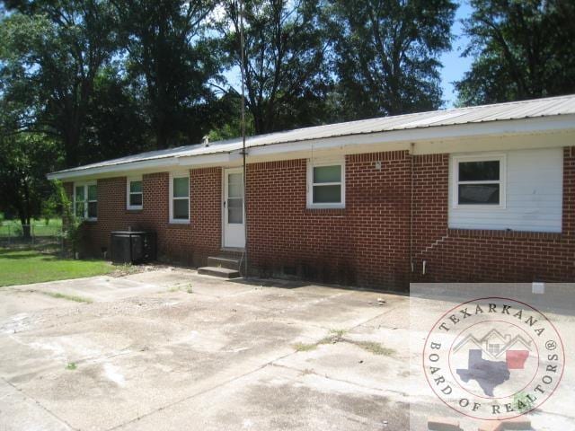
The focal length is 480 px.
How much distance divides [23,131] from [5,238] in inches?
238

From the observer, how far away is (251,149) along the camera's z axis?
10656 millimetres

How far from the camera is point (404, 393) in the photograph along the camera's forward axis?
412cm

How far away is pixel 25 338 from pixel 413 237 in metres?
6.39

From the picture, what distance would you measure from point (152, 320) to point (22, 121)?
2366 cm

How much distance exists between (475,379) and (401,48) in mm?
26439

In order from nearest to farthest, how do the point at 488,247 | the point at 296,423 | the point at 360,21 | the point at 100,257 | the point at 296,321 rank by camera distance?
the point at 296,423 → the point at 296,321 → the point at 488,247 → the point at 100,257 → the point at 360,21

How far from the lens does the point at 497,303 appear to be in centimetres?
735

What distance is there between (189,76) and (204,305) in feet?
76.6

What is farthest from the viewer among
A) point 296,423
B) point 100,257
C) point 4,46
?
point 4,46

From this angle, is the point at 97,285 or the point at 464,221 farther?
the point at 97,285

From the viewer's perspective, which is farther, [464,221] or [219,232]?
[219,232]

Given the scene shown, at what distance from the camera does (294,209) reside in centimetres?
1053

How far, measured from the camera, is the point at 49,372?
4879 mm

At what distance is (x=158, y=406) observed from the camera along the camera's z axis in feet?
13.2

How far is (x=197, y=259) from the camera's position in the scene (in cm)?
1288

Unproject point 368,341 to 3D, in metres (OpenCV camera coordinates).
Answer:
(0.96, 1.49, 5.62)

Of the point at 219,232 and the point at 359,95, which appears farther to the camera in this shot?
the point at 359,95

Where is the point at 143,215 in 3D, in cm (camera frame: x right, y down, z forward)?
(-445, -1, 1466)

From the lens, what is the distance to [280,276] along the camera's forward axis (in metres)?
10.8

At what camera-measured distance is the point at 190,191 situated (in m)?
13.1

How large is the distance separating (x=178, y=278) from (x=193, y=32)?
78.9 ft

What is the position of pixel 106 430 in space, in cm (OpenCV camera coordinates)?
(-138, 164, 361)
